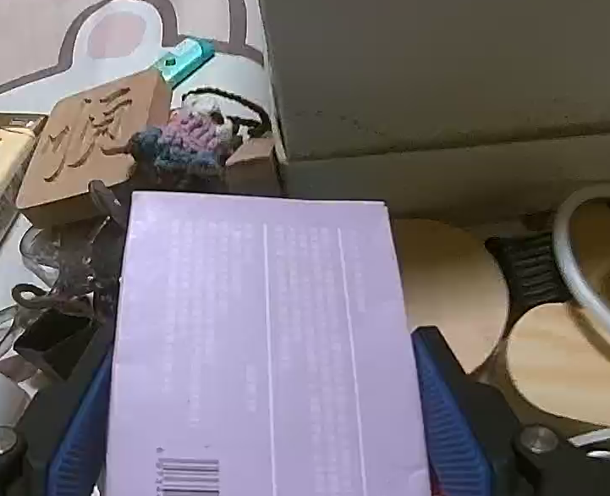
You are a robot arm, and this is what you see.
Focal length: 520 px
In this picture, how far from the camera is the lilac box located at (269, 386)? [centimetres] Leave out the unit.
10.1

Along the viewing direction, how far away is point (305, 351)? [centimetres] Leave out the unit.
10.6

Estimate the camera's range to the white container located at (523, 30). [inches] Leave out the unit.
5.1

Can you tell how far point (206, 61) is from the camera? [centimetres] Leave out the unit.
28.4

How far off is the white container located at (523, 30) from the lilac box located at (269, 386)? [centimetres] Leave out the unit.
11.7

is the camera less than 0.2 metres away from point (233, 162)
yes

